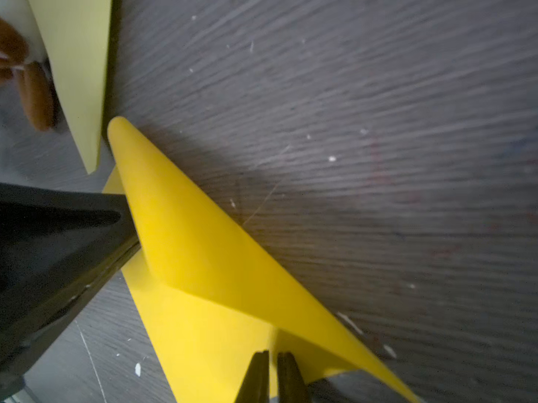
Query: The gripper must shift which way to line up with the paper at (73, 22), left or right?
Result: I'm going with left.
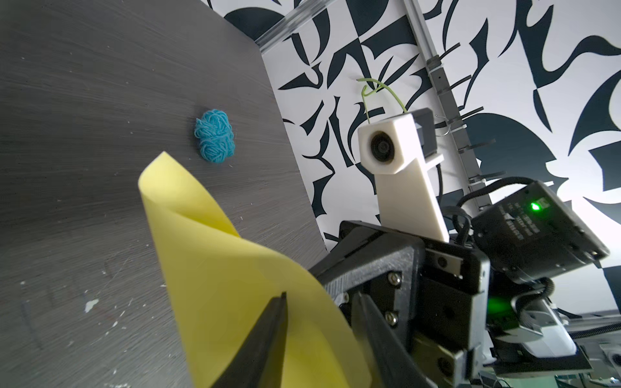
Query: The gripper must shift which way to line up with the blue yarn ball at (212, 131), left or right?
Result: I'm going with left.
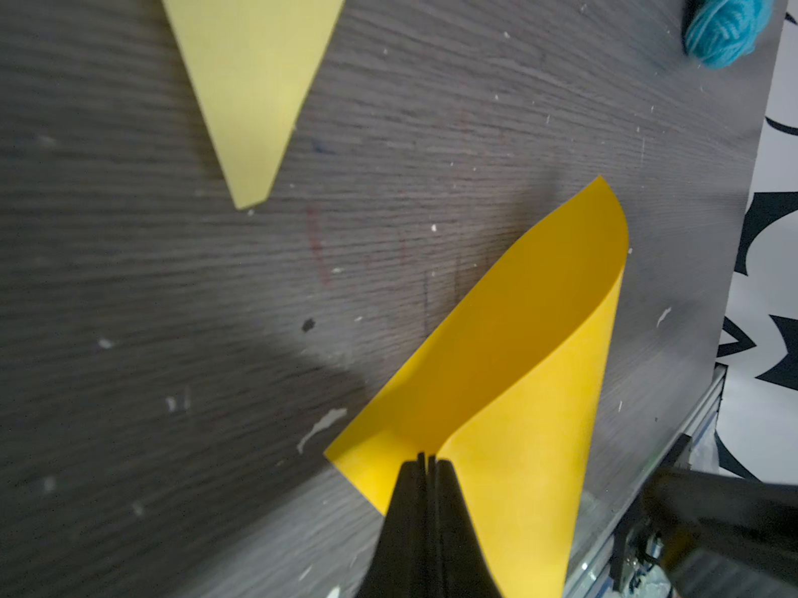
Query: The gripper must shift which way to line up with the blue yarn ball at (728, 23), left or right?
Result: I'm going with right.
